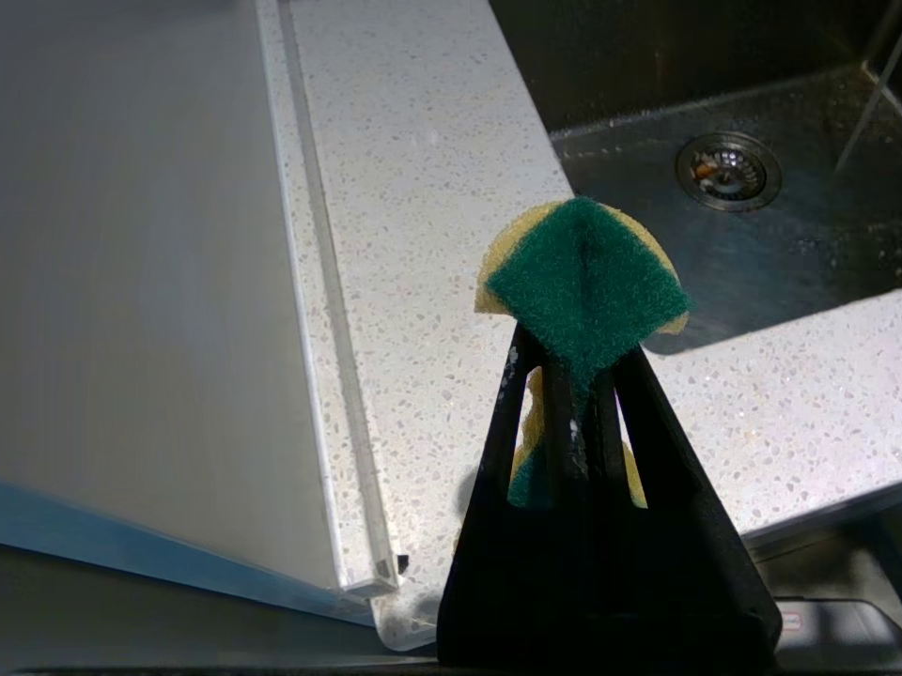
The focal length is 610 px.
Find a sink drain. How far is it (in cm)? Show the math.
Location: (728, 170)
Opposite edges: (676, 172), (780, 172)
Apparent span = 780 − 676 = 104 px
Physical span ≈ 11.8 cm
Depth = focal length × physical span ÷ apparent span = 610 × 11.8 ÷ 104 = 69.2 cm
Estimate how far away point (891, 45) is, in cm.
71.2
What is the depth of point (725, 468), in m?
0.305
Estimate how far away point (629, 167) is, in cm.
70.3
